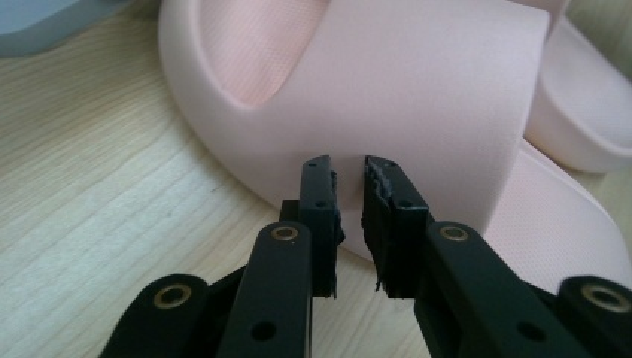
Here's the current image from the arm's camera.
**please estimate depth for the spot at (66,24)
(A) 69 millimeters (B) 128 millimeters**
B

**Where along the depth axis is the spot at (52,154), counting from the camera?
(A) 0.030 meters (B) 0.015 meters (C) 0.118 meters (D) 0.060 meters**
C

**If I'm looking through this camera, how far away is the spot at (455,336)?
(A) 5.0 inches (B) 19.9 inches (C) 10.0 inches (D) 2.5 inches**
D

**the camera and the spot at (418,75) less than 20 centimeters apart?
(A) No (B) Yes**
B

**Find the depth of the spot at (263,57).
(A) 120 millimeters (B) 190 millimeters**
A

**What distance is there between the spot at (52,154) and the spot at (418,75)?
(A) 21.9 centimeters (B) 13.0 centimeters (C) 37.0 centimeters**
B

